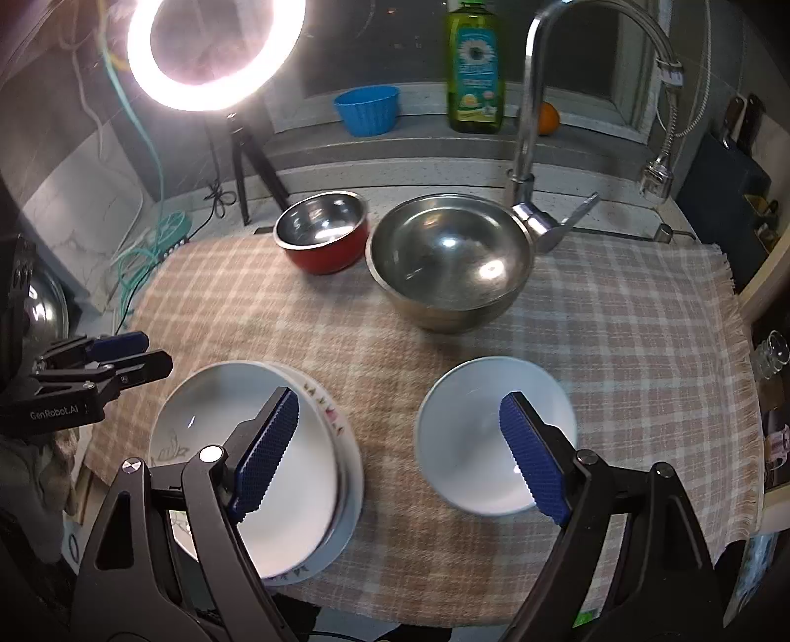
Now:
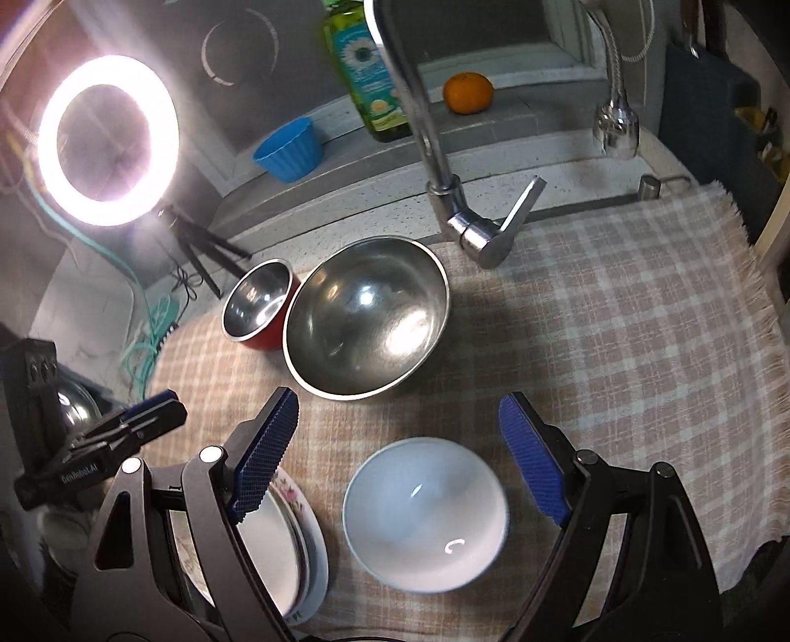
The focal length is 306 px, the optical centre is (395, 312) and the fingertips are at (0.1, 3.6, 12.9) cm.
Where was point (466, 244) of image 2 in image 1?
[528, 228]
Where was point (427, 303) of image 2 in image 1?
[504, 260]
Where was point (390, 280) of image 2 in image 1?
[472, 233]
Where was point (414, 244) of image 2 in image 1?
[503, 211]
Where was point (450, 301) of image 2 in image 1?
[530, 262]
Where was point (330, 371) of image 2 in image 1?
[405, 291]
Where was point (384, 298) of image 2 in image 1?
[464, 245]
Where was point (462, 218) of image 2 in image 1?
[527, 207]
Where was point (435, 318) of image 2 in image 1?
[511, 273]
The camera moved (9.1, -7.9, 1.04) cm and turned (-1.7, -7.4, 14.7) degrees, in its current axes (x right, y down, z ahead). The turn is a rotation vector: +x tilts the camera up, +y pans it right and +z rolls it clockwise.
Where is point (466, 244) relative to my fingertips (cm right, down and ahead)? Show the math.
Match in image 1: (528, 228)
Lens distortion: too large to triangulate
Depth by eye ≈ 27.4 cm
Right of the camera ≈ 6.6 cm
Down from the camera ≈ -6.4 cm
Offset = (right, down, depth) - fingertips = (6.6, -6.4, 27.4) - (0.1, 3.6, 12.9) = (6.5, -10.0, 14.5) cm
Would the fingertips close on that exact spot? no
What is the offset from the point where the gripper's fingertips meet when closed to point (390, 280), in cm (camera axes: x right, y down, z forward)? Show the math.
Match in image 1: (472, 233)
Lens distortion: small
Without the rotation = (472, 233) rotated by (1.7, 7.4, -14.7) degrees = (491, 197)
Disparity in x = 491 - 390 = 101 px
Pixels from centre = 491 - 395 = 96 px
Depth = (focal length * move right - pixels from centre * move ahead) / disparity = (306 * 9.1 - 96 * 1.04) / 101 = (2784.6 - 99.84) / 101 = 2684.76 / 101 = 26.6 cm
Right of the camera = (x - centre x) * depth / focal length = (390 - 395) * 26.6 / 306 = -0.4 cm
Down from the camera = (y - centre y) * depth / focal length = (280 - 312) * 26.6 / 306 = -2.8 cm
Offset = (right, down, depth) - fingertips = (-0.4, -2.8, 26.6) - (0.1, 3.6, 12.9) = (-0.5, -6.4, 13.7) cm
Would the fingertips close on that exact spot? no
